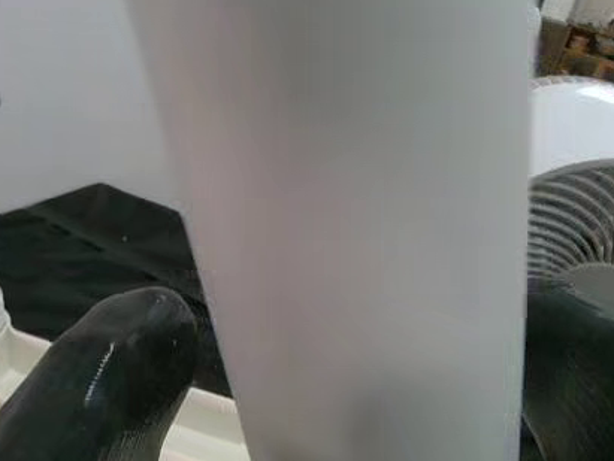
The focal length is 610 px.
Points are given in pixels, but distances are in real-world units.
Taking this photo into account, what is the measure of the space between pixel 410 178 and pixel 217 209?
0.02 metres

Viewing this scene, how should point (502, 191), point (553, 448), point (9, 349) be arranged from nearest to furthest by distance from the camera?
point (502, 191), point (553, 448), point (9, 349)

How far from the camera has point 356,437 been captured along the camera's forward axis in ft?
0.21

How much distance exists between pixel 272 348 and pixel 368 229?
18mm

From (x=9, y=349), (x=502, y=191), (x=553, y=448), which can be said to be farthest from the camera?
(x=9, y=349)

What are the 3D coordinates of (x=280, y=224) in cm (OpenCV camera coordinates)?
(-0.3, -0.1, 5.7)

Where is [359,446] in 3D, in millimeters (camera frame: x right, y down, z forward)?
(6, 24, 64)

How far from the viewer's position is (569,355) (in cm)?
7.6

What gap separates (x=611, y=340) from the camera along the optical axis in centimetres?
7.2

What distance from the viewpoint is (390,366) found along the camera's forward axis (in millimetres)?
60

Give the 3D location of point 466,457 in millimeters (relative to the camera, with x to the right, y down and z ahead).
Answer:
(18, 26, 66)

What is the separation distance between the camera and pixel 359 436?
2.49 inches

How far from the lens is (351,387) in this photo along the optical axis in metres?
0.06

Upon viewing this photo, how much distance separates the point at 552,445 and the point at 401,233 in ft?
0.14

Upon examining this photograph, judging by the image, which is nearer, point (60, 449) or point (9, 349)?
point (60, 449)

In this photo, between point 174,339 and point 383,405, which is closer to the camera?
point 383,405

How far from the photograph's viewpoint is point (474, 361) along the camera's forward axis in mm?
62

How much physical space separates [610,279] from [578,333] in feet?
1.48

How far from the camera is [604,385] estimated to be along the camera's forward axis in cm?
6.9

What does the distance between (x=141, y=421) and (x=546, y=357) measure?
5.4cm

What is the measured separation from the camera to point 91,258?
514 millimetres

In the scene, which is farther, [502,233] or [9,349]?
[9,349]

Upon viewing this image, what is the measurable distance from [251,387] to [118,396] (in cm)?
1.6
